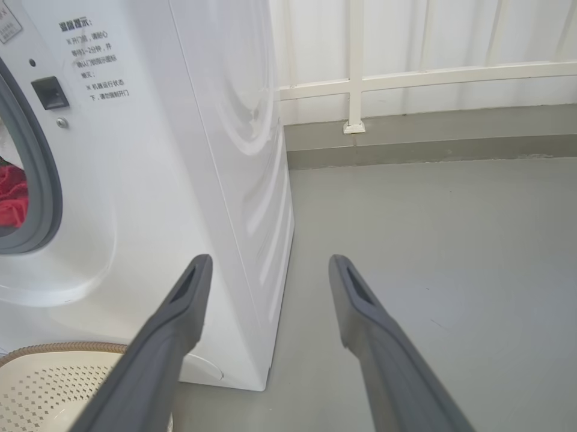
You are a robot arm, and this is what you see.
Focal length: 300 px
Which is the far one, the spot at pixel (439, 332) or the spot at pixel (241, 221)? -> spot at pixel (439, 332)
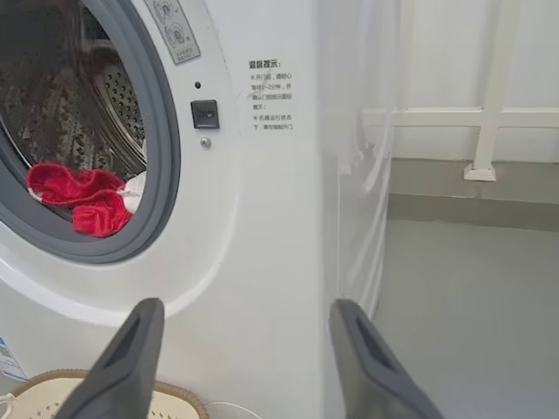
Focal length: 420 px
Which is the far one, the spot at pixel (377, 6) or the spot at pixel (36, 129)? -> spot at pixel (36, 129)
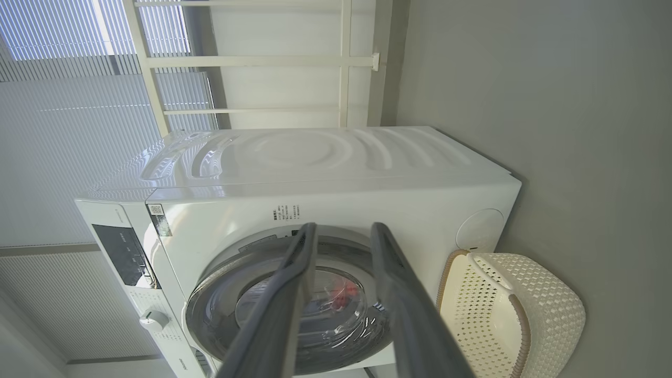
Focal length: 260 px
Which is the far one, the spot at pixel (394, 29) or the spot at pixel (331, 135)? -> spot at pixel (394, 29)
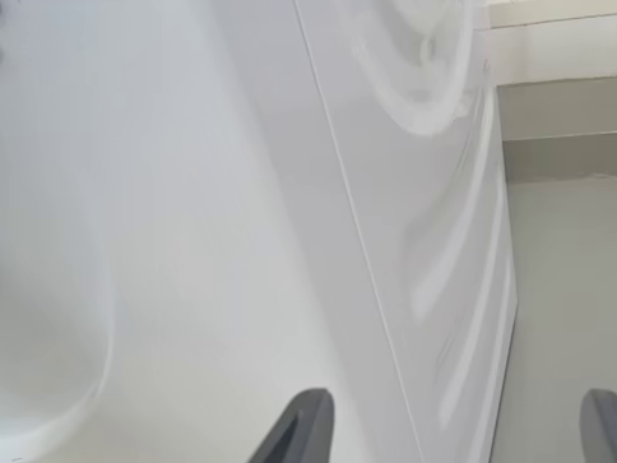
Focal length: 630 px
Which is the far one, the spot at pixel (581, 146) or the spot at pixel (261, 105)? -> spot at pixel (581, 146)
